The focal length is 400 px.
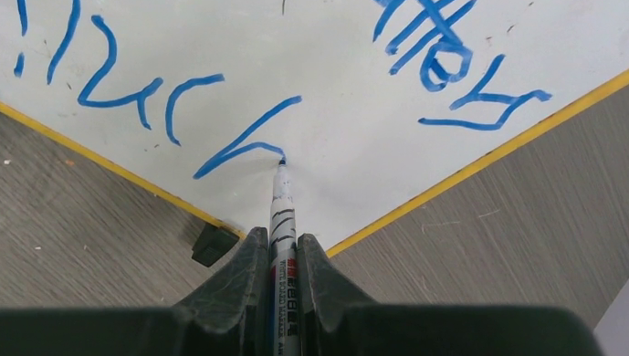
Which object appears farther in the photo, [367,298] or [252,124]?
[252,124]

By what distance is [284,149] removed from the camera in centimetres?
18.1

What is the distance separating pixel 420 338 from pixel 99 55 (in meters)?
0.166

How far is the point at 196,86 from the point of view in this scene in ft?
0.530

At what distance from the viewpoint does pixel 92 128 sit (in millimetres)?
181

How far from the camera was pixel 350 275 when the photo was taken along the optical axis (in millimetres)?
304

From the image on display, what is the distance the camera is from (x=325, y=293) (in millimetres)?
86

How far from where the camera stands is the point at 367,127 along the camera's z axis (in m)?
0.169

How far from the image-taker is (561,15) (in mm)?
132

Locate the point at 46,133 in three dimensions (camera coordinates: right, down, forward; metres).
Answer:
(-0.132, -0.022, 0.187)

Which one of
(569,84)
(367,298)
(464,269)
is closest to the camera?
(367,298)

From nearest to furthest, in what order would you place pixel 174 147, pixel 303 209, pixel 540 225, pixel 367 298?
pixel 367 298
pixel 174 147
pixel 303 209
pixel 540 225

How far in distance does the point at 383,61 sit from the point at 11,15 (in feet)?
0.467

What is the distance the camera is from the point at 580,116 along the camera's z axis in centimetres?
42.7

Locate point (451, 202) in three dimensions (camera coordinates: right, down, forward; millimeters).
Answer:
(118, 21, 348)

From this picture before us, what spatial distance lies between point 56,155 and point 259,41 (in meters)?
0.142

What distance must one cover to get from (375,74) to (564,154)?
0.357 metres

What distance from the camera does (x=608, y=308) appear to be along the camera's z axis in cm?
48.4

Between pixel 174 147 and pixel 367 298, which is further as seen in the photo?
pixel 174 147

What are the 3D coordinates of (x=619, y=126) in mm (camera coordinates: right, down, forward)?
(344, -58, 466)

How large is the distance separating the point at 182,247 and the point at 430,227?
8.08 inches

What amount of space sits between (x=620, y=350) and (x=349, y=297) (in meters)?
0.527

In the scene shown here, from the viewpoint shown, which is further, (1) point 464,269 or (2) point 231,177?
(1) point 464,269
